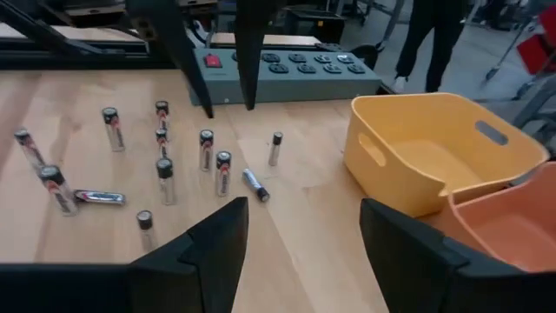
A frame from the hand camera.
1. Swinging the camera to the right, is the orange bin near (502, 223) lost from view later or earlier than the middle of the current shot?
later
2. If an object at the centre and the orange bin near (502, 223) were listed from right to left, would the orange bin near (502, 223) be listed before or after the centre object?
before
